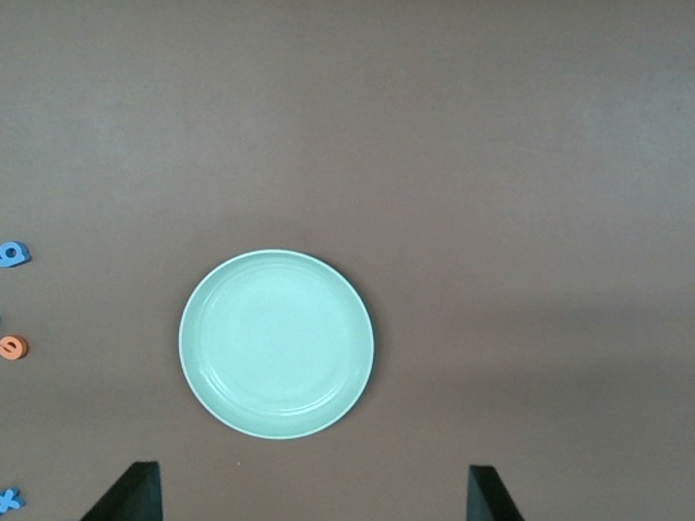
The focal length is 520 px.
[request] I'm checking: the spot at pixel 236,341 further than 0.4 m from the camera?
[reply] yes
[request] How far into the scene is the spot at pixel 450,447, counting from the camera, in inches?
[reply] roughly 22.0 in
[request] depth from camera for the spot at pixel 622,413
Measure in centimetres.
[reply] roughly 54.9 cm
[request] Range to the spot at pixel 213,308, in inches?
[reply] roughly 21.3 in
